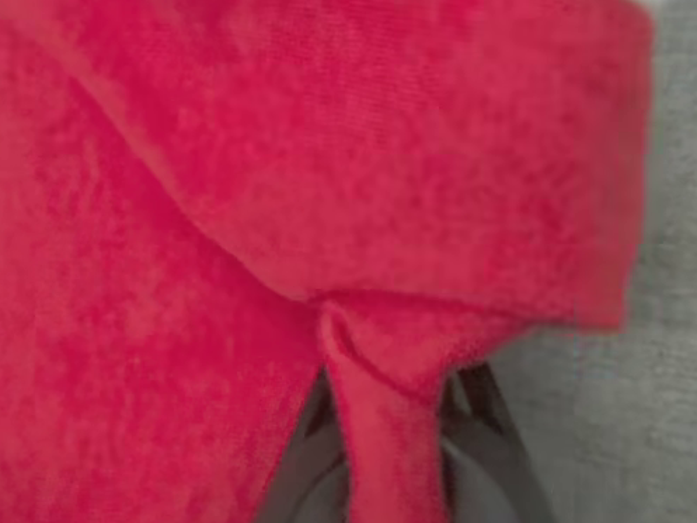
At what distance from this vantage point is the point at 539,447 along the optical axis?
10.0 cm

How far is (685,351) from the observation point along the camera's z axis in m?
0.094

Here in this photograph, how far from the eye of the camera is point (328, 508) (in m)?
0.072

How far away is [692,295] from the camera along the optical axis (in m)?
0.095

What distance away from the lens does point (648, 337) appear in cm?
9.7

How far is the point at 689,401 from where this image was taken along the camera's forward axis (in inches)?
3.64

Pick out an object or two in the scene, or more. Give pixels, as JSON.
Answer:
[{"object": "garment", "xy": [126, 268]}]

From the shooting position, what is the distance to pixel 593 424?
0.098m
